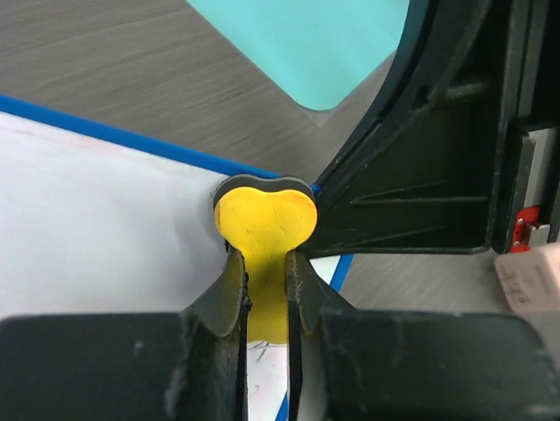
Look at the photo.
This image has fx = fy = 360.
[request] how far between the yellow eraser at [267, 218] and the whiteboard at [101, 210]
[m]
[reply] Around 0.07 meters.
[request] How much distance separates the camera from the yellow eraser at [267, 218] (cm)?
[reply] Around 13 centimeters.
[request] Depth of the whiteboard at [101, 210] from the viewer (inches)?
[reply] Around 6 inches.
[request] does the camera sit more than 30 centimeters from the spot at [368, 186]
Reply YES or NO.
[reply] NO.
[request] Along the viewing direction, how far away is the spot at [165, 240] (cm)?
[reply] Around 15 centimeters.
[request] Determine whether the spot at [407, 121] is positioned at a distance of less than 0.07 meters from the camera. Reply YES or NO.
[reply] NO.
